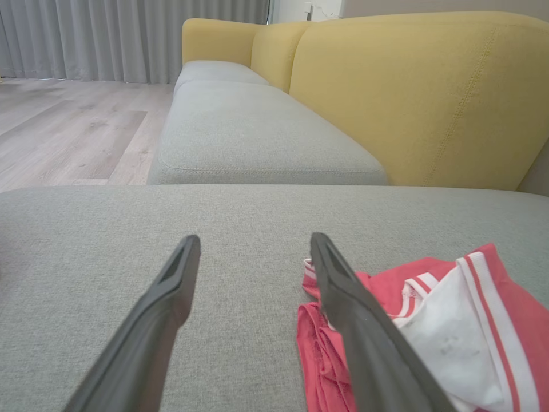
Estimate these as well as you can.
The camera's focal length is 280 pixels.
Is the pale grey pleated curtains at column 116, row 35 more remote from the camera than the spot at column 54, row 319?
yes
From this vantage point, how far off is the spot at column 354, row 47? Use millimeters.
approx. 954 millimeters
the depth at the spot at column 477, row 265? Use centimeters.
approx. 18.4 centimeters
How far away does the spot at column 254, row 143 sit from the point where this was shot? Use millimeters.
approx. 657 millimeters
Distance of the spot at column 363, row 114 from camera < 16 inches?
no
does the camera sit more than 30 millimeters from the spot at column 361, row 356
yes
